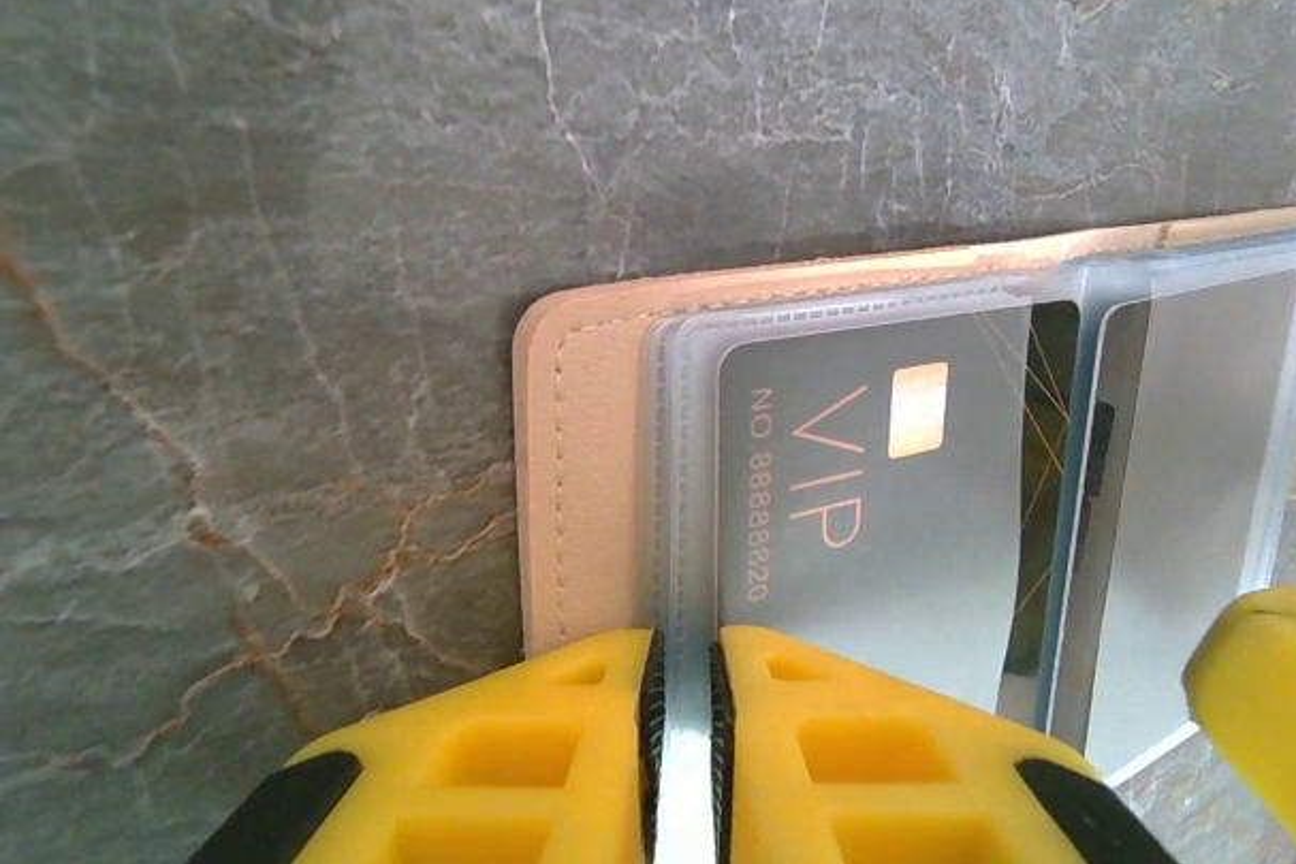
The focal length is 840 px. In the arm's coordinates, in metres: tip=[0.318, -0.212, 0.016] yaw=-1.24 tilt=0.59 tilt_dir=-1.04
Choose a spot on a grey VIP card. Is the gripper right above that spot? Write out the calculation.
Grey VIP card: pixel (876, 483)
Where the gripper would land: (680, 663)
Error right in the image ≈ 0.026 m
Error up in the image ≈ 0.015 m
Image right, in the arm's axes = (cos(yaw), sin(yaw)) = (cos(-1.24), sin(-1.24)) = (0.325, -0.946)
Image up, in the arm's axes = (-sin(yaw), cos(yaw)) = (0.946, 0.325)
Move = error right · image right + error up · image up = 0.026 · (0.325, -0.946) + 0.015 · (0.946, 0.325) = (0.023, -0.020) m
Goal = tip + move = (0.318, -0.212) + (0.023, -0.020) = (0.341, -0.232) m
Distance to move = √(0.023² + (-0.020)²) = 0.030 m
Lined up (within 0.02 m)? 0.030 ≥ 0.02, so no
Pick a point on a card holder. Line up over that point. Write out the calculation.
Card holder: pixel (577, 461)
Where the gripper would land: (680, 663)
Error right in the image ≈ -0.009 m
Error up in the image ≈ 0.026 m
Image right, in the arm's axes = (cos(yaw), sin(yaw)) = (cos(-1.24), sin(-1.24)) = (0.325, -0.946)
Image up, in the arm's axes = (-sin(yaw), cos(yaw)) = (0.946, 0.325)
Move = error right · image right + error up · image up = -0.009 · (0.325, -0.946) + 0.026 · (0.946, 0.325) = (0.022, 0.017) m
Goal = tip + move = (0.318, -0.212) + (0.022, 0.017) = (0.340, -0.195) m
Distance to move = √(0.022² + 0.017²) = 0.028 m
Already lined up (within 0.02 m)? 0.028 ≥ 0.02, so no
